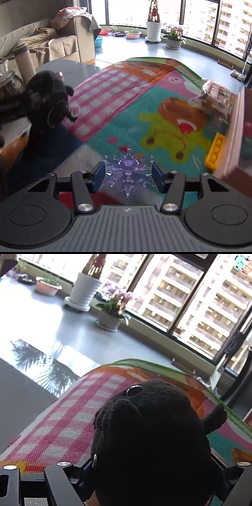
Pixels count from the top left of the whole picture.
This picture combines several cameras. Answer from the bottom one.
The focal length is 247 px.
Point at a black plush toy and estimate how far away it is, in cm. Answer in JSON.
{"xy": [148, 446], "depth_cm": 10.3}
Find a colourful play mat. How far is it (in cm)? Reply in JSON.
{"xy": [86, 412], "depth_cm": 24.0}
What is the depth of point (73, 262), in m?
2.780
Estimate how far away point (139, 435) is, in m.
0.104
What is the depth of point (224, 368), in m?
2.469
